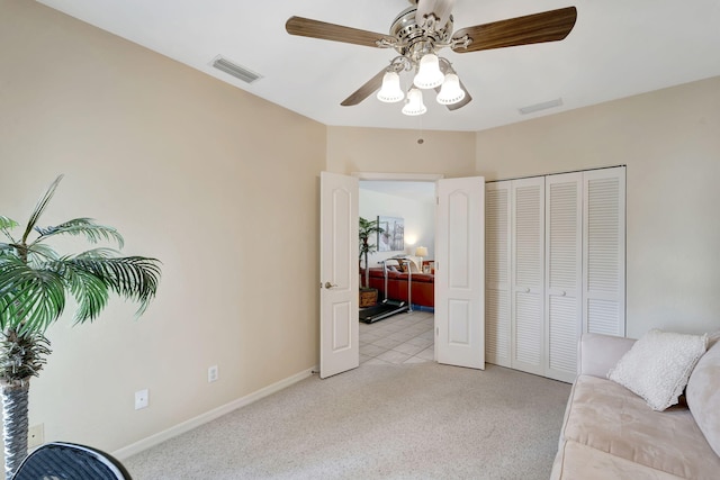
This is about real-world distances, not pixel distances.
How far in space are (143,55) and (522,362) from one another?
4.15m

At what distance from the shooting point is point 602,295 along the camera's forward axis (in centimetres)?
283

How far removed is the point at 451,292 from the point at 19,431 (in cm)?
321

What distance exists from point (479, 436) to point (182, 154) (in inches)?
112

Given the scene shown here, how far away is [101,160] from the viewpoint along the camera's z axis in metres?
1.88

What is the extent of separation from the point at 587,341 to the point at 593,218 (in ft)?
4.24

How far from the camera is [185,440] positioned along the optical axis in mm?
2105

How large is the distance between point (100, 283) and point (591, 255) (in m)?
3.53

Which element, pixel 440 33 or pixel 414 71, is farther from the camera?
pixel 414 71

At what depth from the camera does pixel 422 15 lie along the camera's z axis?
1.28m

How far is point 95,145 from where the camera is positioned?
1.85m

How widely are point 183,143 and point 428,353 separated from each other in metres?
3.29

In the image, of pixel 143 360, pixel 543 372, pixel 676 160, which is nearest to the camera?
pixel 143 360

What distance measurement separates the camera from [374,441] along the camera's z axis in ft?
6.84

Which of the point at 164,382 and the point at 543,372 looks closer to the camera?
the point at 164,382

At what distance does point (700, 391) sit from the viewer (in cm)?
146

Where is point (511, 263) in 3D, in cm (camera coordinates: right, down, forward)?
(161, 25, 332)

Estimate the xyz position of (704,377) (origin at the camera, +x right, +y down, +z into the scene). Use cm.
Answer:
(163, 65, 148)

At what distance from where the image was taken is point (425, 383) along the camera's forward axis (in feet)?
9.68

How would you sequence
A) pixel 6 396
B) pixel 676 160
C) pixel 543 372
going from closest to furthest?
1. pixel 6 396
2. pixel 676 160
3. pixel 543 372

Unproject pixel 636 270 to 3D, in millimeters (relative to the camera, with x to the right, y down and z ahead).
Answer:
(2352, 259, 2660)

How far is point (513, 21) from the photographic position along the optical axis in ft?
4.24

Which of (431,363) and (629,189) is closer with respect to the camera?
(629,189)
